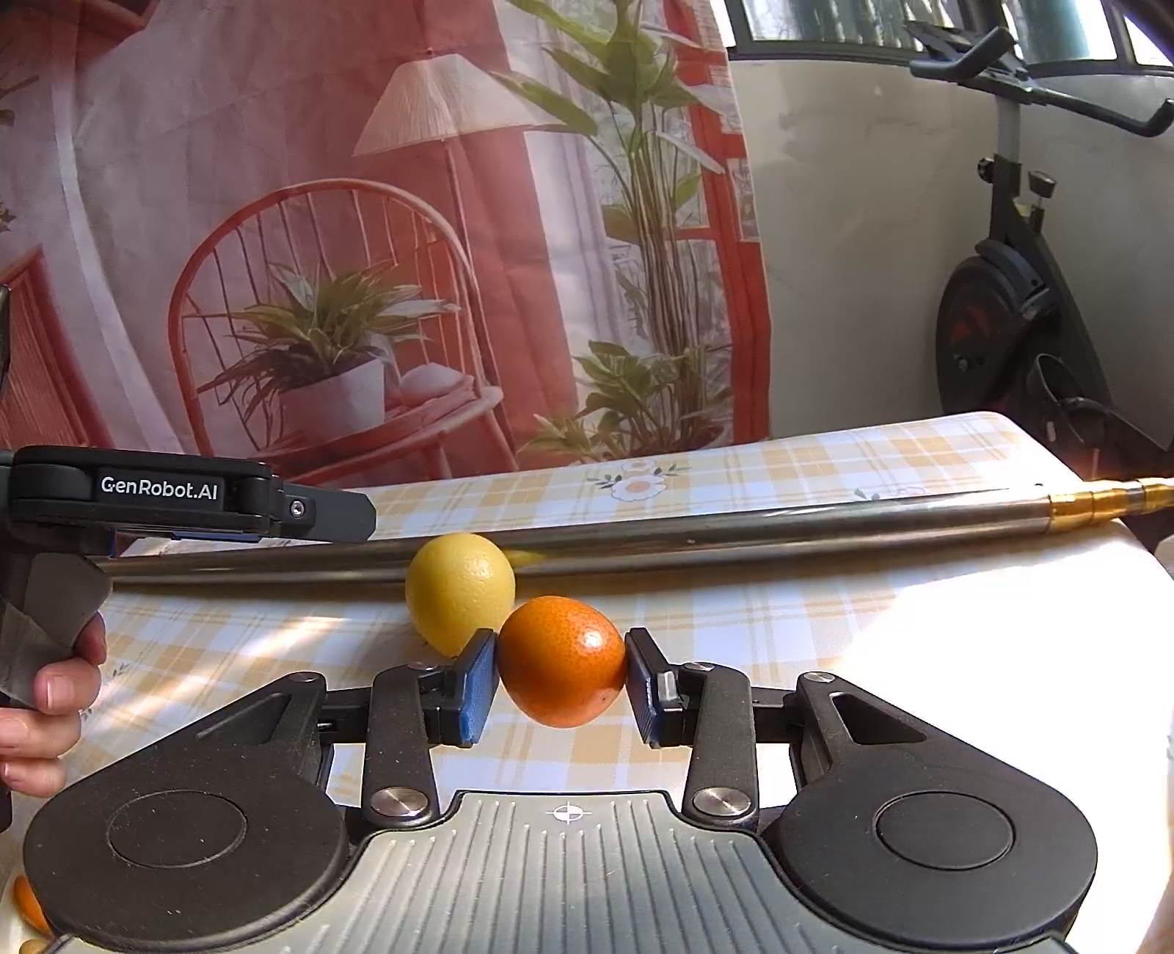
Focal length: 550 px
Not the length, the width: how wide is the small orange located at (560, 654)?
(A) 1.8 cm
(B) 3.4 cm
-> (B)
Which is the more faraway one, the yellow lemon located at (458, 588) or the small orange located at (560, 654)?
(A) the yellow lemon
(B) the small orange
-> (A)
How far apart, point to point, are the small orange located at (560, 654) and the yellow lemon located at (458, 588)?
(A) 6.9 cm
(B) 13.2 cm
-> (B)
